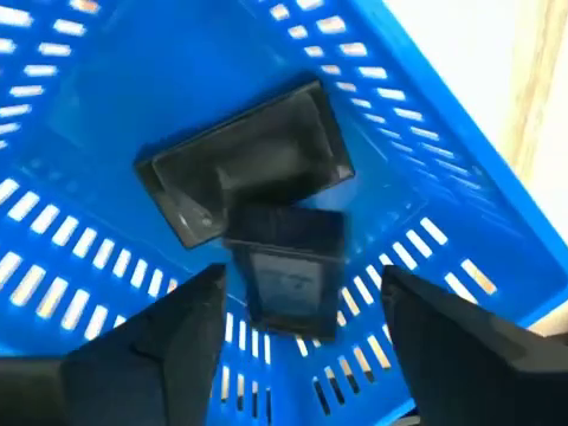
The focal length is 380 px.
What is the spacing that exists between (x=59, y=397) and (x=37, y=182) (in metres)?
0.110

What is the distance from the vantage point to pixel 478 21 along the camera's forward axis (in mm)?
126

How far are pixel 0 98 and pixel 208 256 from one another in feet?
0.275

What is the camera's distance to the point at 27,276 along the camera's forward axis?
10.4cm

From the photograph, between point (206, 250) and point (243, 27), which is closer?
point (243, 27)

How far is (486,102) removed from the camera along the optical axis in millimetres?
139

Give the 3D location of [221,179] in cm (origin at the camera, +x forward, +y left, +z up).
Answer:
(12.5, 2.0, 1.1)

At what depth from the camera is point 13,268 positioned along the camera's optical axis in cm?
10.2

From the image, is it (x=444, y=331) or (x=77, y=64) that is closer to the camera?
(x=444, y=331)

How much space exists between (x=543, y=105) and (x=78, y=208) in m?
0.171

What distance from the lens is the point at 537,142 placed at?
150 millimetres

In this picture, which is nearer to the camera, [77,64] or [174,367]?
[174,367]

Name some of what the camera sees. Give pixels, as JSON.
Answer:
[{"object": "blue basket", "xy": [446, 238]}]

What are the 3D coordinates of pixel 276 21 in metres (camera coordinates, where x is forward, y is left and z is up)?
(0.109, 0.002, 0.054)

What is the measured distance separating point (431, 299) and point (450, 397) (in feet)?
0.062

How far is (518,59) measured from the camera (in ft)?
0.439

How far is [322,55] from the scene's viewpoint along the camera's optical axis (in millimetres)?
105

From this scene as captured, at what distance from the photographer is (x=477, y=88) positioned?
0.136 meters
